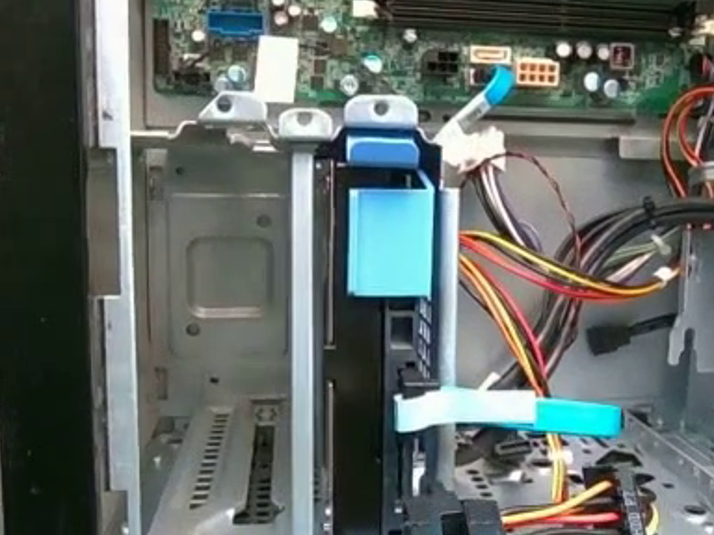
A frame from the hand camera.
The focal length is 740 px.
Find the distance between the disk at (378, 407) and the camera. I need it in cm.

19.0 centimetres

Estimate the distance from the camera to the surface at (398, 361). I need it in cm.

18.8 centimetres

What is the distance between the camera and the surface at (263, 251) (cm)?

33.4 centimetres

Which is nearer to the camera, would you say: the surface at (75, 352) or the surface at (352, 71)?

the surface at (75, 352)

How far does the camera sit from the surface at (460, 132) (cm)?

26.8 centimetres

